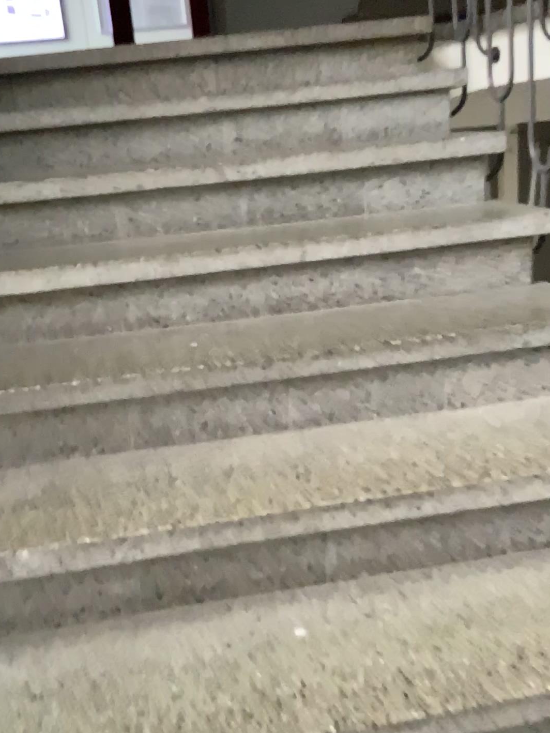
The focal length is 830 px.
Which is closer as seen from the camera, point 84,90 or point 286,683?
point 286,683

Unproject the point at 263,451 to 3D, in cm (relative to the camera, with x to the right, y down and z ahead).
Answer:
(-2, 15, 152)

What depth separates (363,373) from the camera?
62.2 inches

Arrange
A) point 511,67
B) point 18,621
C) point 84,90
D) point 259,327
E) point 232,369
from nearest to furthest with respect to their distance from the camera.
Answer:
point 18,621 → point 232,369 → point 259,327 → point 511,67 → point 84,90

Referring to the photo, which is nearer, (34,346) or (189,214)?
(34,346)

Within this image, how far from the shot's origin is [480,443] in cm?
147

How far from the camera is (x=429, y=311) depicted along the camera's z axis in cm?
171

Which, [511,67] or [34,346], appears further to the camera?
[511,67]

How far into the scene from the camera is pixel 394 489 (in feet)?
4.34

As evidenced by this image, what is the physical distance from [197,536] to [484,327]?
0.73 m

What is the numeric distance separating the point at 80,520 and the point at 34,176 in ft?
3.86

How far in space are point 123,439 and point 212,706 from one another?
60 cm

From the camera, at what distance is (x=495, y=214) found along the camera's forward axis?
1.95 metres

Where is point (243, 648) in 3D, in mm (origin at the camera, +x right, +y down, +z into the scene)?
(-46, 416, 1215)

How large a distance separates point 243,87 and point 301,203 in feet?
1.57

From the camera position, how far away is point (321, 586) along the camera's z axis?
1.34m

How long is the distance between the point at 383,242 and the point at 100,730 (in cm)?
115

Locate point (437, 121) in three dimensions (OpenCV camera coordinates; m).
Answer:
(0.44, -0.66, 2.30)

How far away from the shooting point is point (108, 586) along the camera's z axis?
1.29m

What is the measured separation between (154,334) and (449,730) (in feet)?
3.22

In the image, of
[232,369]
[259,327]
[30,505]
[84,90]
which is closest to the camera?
[30,505]

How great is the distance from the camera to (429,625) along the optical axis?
123 cm

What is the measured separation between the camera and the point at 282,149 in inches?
85.7
